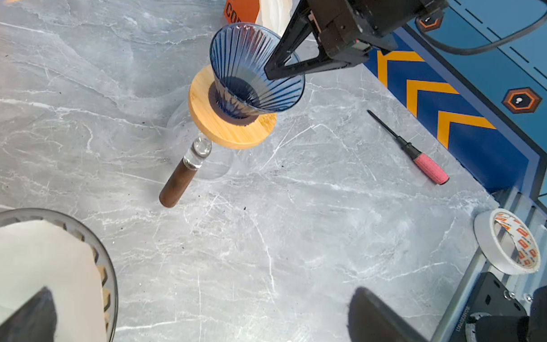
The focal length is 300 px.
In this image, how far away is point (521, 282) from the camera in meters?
0.587

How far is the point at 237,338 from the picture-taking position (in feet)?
1.167

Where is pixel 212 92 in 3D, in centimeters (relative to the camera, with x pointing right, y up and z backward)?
(-6.4, 7.6, -30.2)

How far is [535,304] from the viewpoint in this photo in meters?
0.424

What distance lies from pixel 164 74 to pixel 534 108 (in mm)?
617

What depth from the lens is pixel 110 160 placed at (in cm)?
35.2

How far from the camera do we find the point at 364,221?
1.638 ft

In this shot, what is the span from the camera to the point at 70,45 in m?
0.379

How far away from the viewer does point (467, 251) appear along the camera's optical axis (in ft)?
1.866

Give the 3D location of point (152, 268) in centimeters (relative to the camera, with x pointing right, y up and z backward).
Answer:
(-13.9, -10.4, -33.6)

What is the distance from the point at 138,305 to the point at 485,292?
19.33 inches

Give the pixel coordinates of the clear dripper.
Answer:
(243,62)

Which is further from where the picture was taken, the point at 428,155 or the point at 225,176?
the point at 428,155

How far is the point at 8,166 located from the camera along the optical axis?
0.966 feet

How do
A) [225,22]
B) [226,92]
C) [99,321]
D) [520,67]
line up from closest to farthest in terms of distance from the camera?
[99,321]
[226,92]
[225,22]
[520,67]

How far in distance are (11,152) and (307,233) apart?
1.281 feet

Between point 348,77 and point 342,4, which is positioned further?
point 348,77

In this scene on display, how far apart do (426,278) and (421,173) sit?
169mm
